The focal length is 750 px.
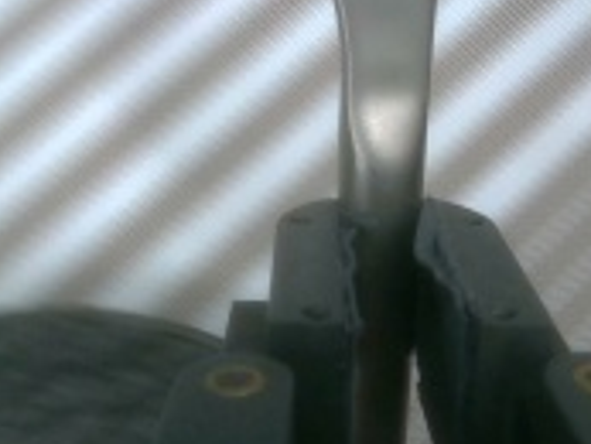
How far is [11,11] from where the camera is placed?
20.9 cm

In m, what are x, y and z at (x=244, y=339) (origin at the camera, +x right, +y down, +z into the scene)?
(-0.006, 0.013, 0.083)

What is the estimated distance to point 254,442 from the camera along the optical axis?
61 mm

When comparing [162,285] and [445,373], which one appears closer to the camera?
[445,373]

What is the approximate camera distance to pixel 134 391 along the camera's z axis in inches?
6.99

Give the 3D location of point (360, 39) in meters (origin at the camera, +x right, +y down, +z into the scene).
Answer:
(0.007, -0.019, 0.078)

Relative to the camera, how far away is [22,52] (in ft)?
0.681

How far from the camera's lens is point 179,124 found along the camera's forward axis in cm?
20.4

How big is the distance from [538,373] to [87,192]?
154 mm

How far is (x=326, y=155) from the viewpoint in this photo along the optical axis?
0.663 feet

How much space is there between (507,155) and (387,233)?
0.127 metres

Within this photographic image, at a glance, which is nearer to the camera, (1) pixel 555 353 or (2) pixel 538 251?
(1) pixel 555 353

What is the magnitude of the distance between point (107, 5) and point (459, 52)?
100 mm

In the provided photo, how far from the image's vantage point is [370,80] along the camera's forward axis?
0.079 meters

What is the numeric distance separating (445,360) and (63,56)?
0.163m

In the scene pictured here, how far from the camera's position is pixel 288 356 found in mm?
73

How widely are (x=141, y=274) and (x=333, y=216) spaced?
118 mm

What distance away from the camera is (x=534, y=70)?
205mm

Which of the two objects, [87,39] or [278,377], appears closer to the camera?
[278,377]

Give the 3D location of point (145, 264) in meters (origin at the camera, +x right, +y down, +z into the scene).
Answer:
(-0.040, 0.011, 0.198)

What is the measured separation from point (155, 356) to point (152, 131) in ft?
0.207
